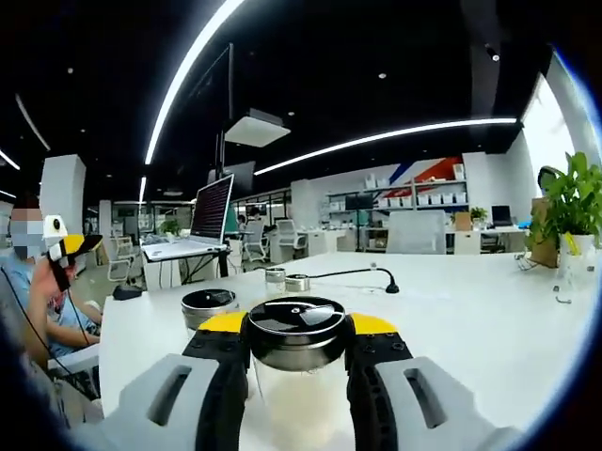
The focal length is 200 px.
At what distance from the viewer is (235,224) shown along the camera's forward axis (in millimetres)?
1905

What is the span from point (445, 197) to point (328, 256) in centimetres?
439.0

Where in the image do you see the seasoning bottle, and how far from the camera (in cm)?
[298,376], 8.1 cm

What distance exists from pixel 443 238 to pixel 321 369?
1402mm

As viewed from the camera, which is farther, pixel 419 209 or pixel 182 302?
pixel 419 209

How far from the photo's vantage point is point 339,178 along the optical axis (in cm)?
567.8

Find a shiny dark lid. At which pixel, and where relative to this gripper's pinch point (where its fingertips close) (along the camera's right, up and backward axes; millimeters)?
(298, 327), offset (-12, 5, 39)

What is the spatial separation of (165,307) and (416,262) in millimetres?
907

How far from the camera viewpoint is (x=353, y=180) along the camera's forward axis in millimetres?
5566

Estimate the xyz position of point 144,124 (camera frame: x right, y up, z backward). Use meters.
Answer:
(-2.876, 1.873, -2.471)

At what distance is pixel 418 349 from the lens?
20.4cm

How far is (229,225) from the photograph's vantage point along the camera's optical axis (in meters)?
1.884

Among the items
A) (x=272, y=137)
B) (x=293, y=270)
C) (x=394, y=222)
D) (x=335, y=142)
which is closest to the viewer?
(x=293, y=270)

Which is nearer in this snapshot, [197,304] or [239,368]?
[239,368]

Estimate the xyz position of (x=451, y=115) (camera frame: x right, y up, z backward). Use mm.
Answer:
(3047, 2204, -2607)

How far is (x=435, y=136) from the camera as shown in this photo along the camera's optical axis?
3.634 meters

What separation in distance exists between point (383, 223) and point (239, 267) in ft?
13.764

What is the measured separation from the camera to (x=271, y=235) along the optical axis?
171.28 inches

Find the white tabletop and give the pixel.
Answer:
(470, 310)

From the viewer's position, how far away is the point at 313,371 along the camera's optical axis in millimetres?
81
